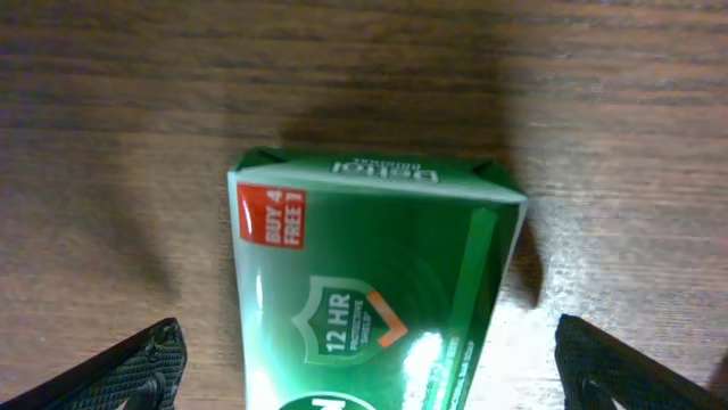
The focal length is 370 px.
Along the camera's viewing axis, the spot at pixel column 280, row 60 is 8.2 centimeters out.
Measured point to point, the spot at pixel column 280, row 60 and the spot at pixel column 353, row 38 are 1.7 centimeters apart.
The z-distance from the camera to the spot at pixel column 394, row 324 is 7.4 centimeters.
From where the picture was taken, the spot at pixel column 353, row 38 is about 8.0 centimeters away.
